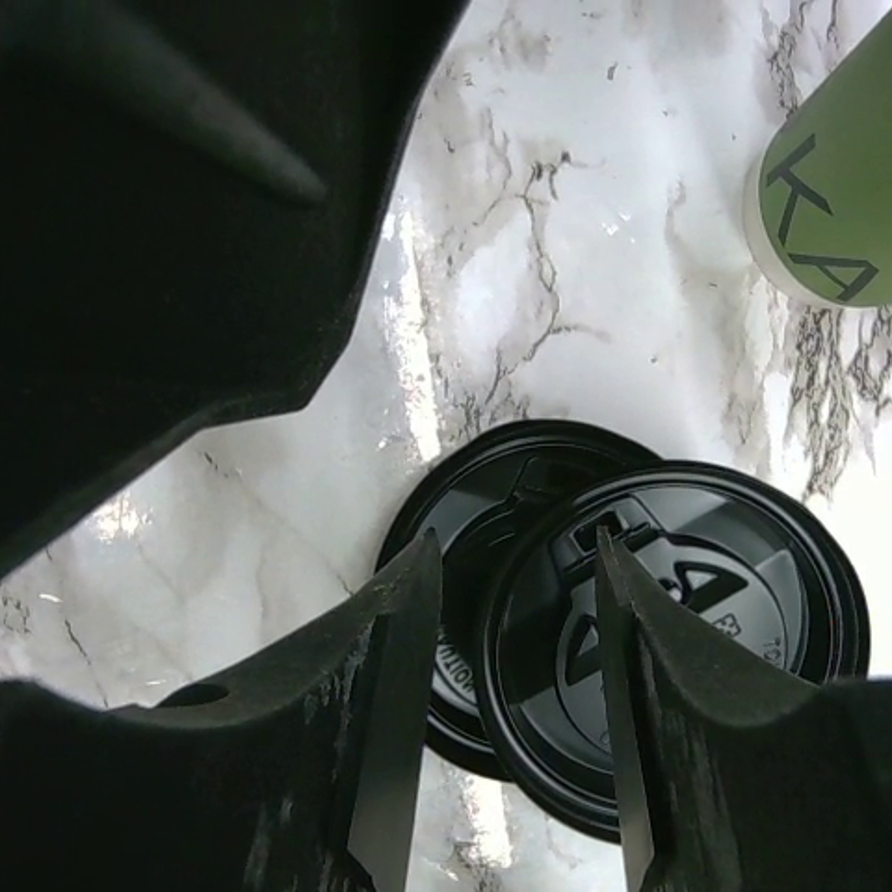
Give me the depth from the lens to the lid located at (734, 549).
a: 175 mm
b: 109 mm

a

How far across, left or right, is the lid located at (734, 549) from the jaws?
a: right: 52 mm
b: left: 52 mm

a

